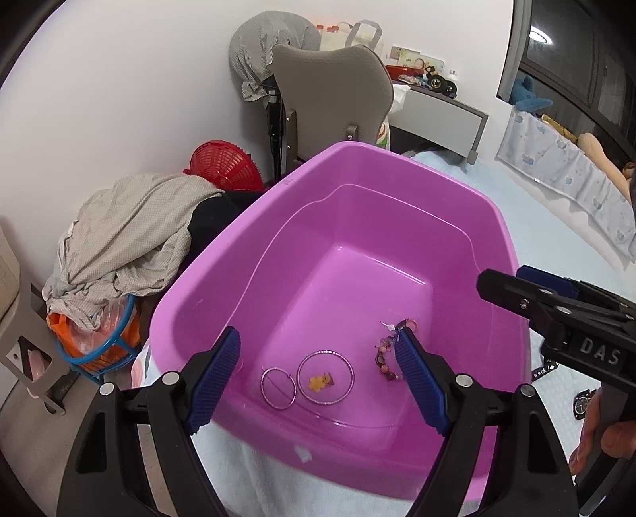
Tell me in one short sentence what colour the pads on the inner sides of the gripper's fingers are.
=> The pads on the gripper's fingers are dark blue.
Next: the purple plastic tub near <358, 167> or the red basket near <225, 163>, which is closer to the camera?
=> the purple plastic tub
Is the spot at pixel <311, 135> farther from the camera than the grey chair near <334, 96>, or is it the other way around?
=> the spot at pixel <311, 135>
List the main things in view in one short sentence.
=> There is a plastic tub holding bracelets and a small charm, a chair, a red basket, a pile of clothes, a small cabinet and a black gripper.
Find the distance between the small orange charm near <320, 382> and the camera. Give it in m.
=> 0.276 meters
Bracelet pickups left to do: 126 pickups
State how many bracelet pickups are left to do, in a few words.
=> 126 pickups
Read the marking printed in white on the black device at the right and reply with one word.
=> DAS
